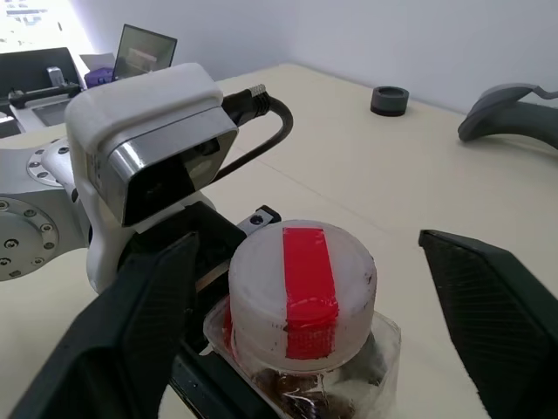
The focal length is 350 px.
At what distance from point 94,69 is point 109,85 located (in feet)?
3.700

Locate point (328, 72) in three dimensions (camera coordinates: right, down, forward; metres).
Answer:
(0.119, -0.303, 0.762)

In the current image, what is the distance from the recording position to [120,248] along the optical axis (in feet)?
0.486

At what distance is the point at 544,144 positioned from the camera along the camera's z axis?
0.496m

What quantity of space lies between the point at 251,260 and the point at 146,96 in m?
0.057

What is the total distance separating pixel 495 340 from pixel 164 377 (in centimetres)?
7.1

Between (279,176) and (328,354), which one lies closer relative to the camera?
(328,354)

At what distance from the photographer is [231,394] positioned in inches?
4.03

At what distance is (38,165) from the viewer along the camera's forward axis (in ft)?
0.571

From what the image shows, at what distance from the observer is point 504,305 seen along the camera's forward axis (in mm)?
68

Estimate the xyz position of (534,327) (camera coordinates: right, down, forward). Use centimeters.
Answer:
(4.6, 2.1, 6.0)

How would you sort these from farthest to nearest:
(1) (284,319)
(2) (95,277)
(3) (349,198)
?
(3) (349,198), (2) (95,277), (1) (284,319)

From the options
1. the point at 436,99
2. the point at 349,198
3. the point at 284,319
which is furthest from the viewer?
the point at 436,99

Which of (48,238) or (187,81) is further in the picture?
(48,238)

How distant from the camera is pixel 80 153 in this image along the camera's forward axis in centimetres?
10.5

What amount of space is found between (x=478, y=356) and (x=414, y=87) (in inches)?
25.90

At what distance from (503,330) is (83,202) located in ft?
0.474

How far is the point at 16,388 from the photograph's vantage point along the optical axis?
0.764 feet

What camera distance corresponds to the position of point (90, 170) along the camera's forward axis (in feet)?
0.355

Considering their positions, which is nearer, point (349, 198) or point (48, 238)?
point (48, 238)

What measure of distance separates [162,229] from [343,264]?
8.5cm

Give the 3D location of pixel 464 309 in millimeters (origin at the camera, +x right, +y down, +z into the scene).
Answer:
(45, 24, 81)

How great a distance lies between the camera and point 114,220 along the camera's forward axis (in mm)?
137
